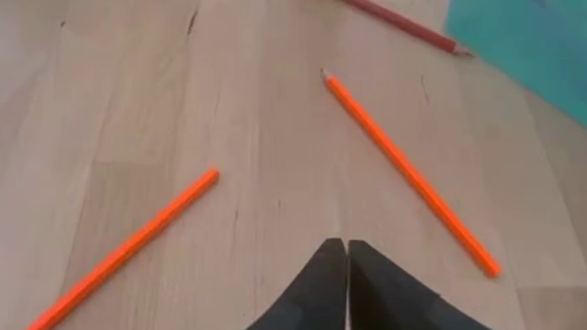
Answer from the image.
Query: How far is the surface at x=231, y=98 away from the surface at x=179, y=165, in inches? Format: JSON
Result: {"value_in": 2.4}
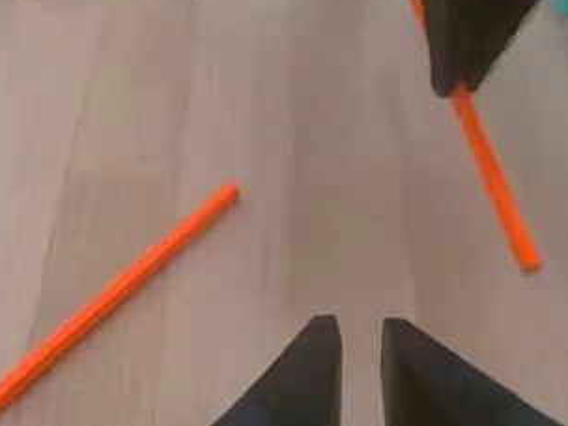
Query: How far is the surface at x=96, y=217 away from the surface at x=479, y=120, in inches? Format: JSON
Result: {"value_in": 6.9}
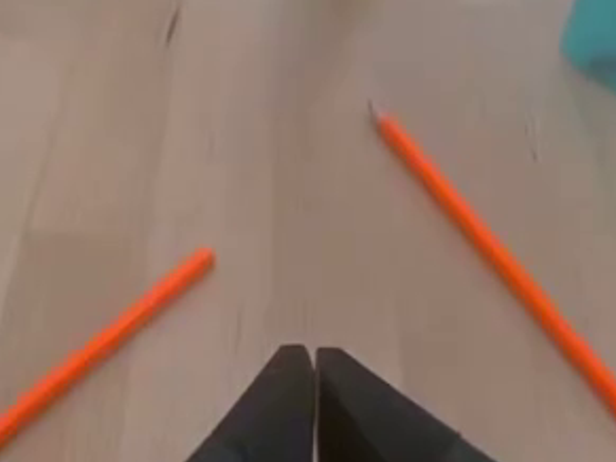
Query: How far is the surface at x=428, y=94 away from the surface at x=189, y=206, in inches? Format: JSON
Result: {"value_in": 5.1}
